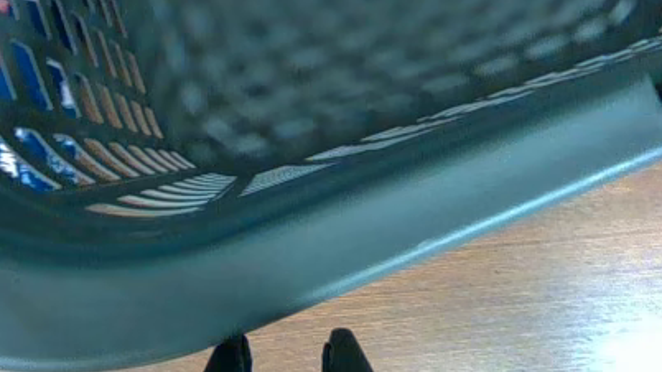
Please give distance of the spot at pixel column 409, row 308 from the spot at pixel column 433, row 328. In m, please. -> 0.022
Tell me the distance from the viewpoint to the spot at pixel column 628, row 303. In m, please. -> 0.387
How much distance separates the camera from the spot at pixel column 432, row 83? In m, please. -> 0.359
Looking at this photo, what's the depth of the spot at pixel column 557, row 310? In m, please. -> 0.382
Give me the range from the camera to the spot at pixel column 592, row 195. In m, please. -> 0.390
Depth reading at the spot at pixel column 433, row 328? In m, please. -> 0.372
